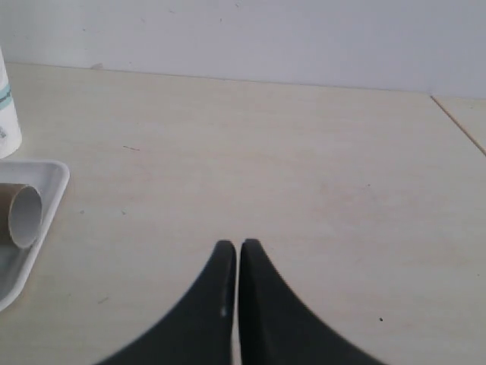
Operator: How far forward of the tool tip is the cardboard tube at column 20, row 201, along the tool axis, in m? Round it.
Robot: approx. 0.17 m
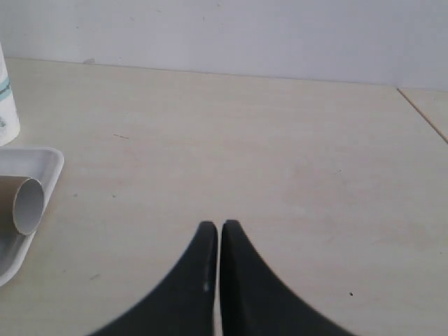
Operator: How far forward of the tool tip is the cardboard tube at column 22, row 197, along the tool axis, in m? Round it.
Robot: approx. 0.18 m
